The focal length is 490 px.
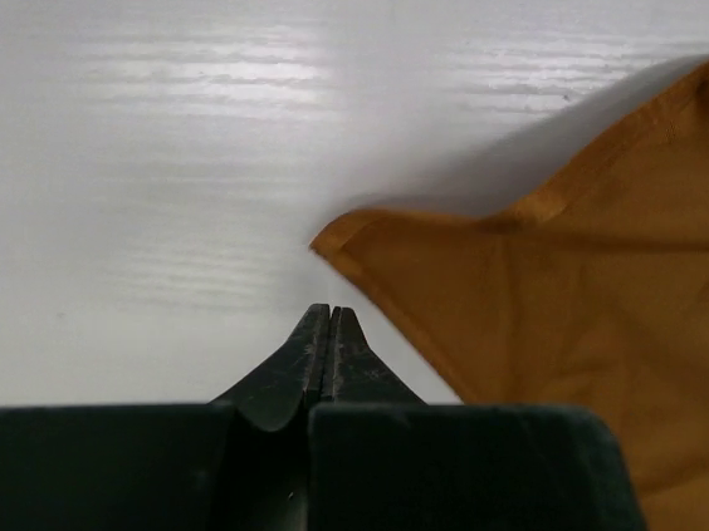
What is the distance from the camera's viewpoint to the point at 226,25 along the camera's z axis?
0.14 metres

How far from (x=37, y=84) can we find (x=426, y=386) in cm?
16.2

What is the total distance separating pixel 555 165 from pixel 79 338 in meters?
0.17

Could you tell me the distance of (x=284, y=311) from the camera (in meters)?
0.17

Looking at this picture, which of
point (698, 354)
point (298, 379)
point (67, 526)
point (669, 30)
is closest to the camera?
point (67, 526)

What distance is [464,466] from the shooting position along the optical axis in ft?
0.10

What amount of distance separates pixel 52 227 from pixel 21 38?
0.192 feet

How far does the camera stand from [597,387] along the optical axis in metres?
0.18

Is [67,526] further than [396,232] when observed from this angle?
No

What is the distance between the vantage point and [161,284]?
170mm

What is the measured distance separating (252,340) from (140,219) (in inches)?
2.23

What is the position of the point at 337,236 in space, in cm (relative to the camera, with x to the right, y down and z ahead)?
(-0.6, -0.9, 15.9)

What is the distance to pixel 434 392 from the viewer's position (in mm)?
183

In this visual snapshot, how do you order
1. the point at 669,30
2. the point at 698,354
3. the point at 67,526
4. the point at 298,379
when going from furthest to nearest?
the point at 698,354 > the point at 669,30 > the point at 298,379 > the point at 67,526

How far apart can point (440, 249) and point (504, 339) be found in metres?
0.04

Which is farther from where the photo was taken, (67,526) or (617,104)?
(617,104)

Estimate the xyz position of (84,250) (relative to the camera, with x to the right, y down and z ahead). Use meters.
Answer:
(-0.092, -0.005, 0.166)

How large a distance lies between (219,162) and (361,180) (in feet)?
0.15

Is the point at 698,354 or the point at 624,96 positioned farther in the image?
the point at 698,354

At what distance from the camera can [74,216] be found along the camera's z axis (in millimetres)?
162

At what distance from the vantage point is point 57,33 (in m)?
0.14

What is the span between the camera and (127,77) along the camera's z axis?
5.71 inches

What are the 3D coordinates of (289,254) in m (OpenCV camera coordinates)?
(-0.022, -0.004, 0.164)
